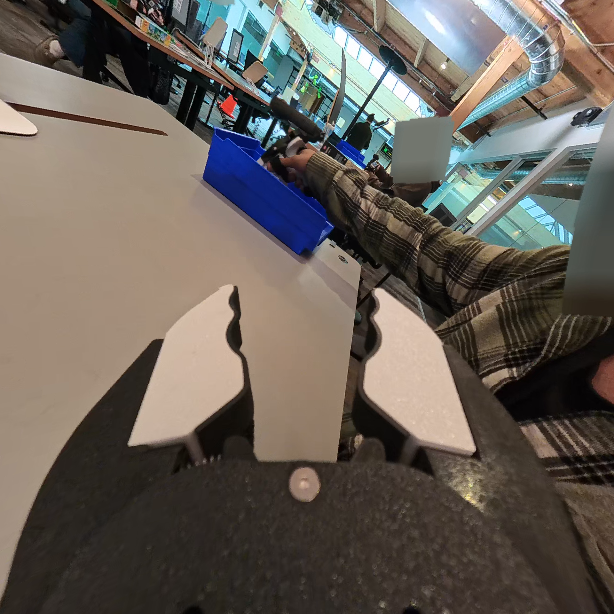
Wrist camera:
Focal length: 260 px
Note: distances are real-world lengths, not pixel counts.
Q: Can you estimate how far the spot at pixel [506, 251] is from the spot at pixel [87, 101]? Use a full sentence.
A: The straight-line distance between the spot at pixel [87, 101] and the spot at pixel [506, 251] is 32 in.
Q: Could you check which is nearer to the camera, the spot at pixel [506, 251] or the spot at pixel [597, 454]? Use a full sentence.
A: For the spot at pixel [506, 251] versus the spot at pixel [597, 454], closer to the camera is the spot at pixel [597, 454].
Q: Figure out whether the spot at pixel [528, 467] or the spot at pixel [408, 208] is nearer the camera. Use a full sentence.
A: Of the two, the spot at pixel [408, 208] and the spot at pixel [528, 467], the one nearest the camera is the spot at pixel [528, 467].
